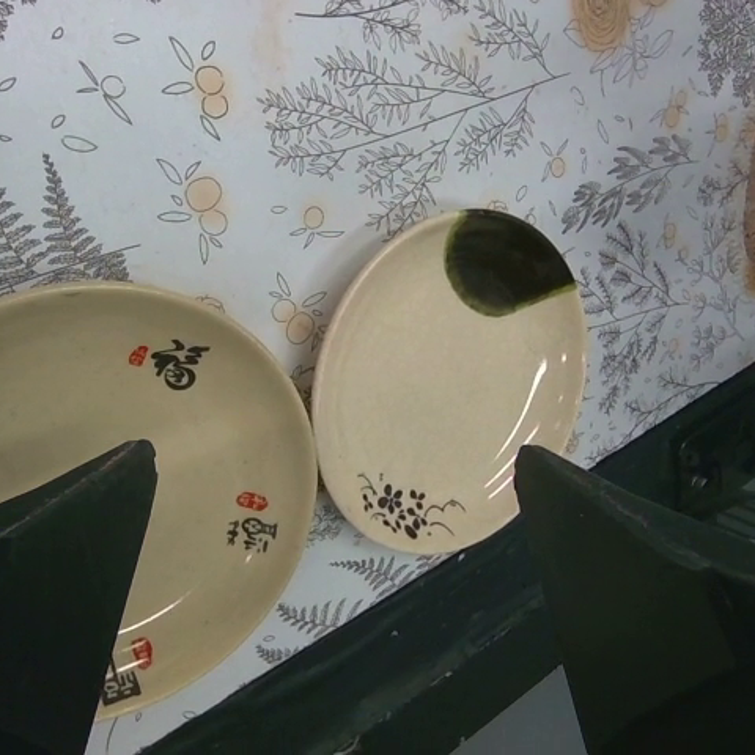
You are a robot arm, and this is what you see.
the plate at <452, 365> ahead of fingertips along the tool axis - 10.3 cm
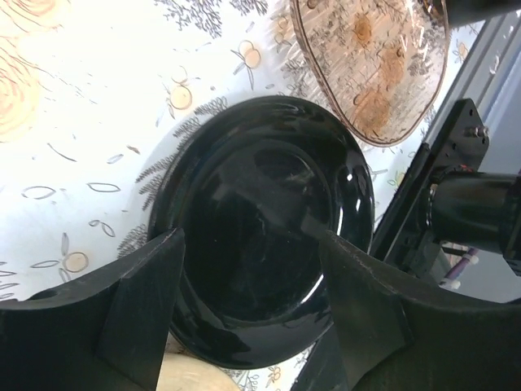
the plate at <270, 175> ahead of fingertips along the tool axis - 4.2 cm
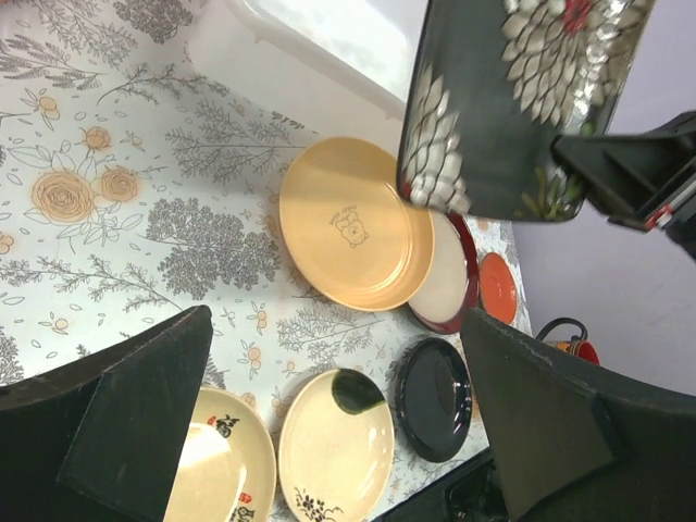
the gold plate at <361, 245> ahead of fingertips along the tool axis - 24.6 cm
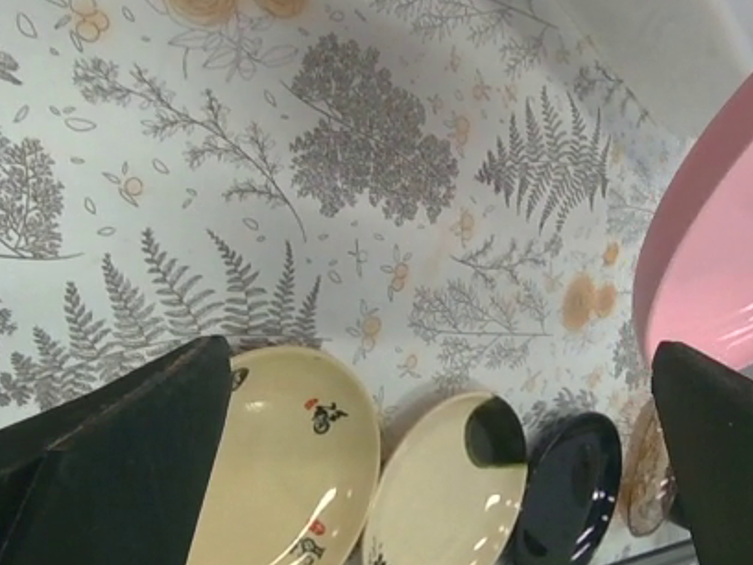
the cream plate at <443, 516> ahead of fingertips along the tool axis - 9.7 cm
